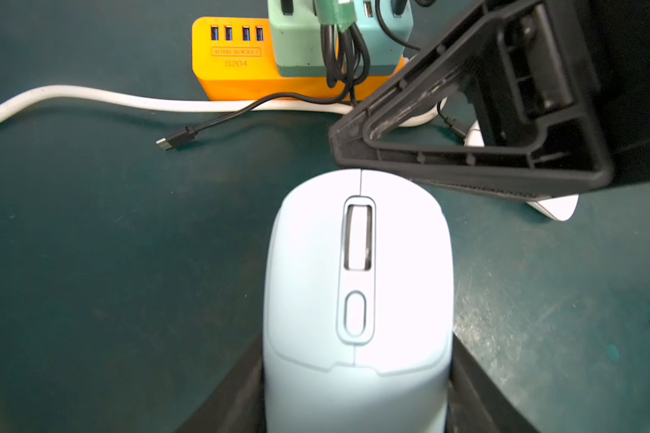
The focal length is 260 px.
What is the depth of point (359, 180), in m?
0.081
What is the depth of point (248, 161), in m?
0.196
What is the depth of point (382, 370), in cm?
6.6
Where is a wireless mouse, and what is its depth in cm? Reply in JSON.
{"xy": [359, 286], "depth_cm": 7.1}
